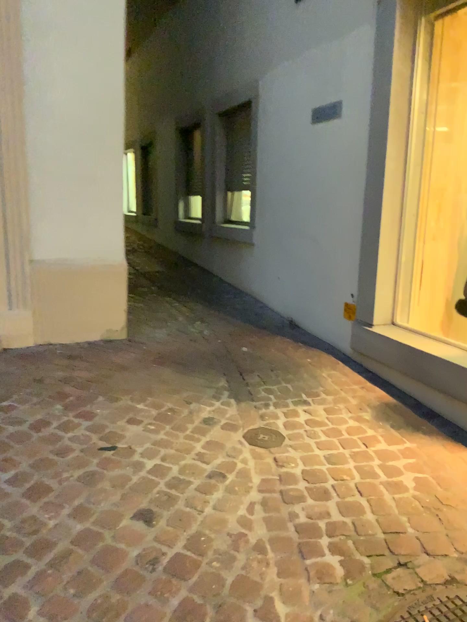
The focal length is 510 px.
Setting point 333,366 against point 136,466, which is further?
point 333,366

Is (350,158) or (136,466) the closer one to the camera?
(136,466)

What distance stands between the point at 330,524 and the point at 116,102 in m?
2.81

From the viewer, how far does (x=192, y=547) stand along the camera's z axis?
1.68 m

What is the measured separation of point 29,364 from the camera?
293 centimetres

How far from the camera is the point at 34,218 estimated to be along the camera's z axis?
10.4ft

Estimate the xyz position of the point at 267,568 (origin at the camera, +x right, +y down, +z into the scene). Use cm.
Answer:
(11, 84, 162)

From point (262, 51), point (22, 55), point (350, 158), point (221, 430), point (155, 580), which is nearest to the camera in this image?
point (155, 580)

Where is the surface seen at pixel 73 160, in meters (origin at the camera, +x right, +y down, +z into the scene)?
(-1.00, -0.91, 3.23)

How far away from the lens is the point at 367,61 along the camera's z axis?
124 inches

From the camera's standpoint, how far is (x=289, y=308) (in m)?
4.28

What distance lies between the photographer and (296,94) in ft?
13.1

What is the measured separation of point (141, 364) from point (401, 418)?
5.00 feet

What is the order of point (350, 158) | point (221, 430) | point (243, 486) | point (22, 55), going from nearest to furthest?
point (243, 486), point (221, 430), point (22, 55), point (350, 158)

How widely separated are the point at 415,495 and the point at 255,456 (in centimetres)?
67

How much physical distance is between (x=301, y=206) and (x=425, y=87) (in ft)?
4.05

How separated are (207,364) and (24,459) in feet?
4.67

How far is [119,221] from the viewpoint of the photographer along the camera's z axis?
3.45 meters

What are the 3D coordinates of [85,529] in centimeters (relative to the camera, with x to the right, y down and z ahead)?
(-48, 74, 169)

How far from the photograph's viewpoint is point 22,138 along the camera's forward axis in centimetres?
306

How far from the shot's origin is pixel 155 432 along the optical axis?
2.37 m

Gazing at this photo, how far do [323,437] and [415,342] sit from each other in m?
0.85

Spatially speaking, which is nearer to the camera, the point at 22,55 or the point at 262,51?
the point at 22,55
